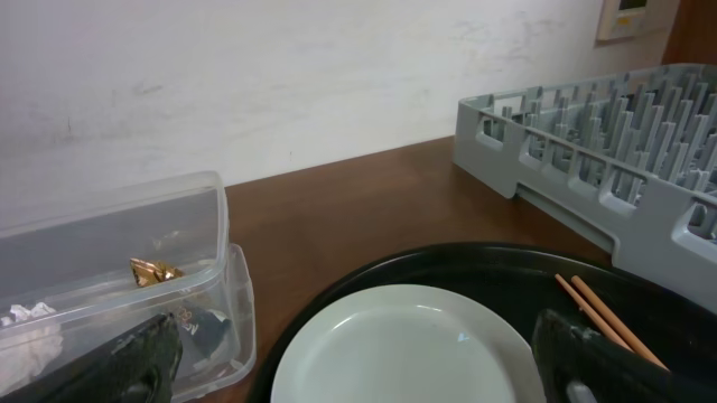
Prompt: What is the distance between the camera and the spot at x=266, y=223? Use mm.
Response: 498

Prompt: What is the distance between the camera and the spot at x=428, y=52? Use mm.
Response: 645

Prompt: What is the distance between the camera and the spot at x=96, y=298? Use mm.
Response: 380

